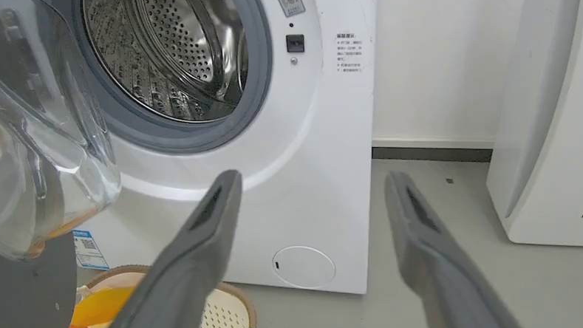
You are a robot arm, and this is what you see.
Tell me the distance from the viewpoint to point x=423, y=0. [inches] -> Somewhere near 32.6 inches.
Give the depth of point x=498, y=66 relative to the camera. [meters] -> Point x=498, y=66 sits about 0.871 meters away.
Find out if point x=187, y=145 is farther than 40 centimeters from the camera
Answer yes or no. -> yes
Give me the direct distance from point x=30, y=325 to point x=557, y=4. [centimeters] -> I'd say 76.4 centimeters.
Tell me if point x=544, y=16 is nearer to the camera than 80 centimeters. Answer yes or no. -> yes
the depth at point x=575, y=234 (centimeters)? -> It's 70.9 centimeters away.
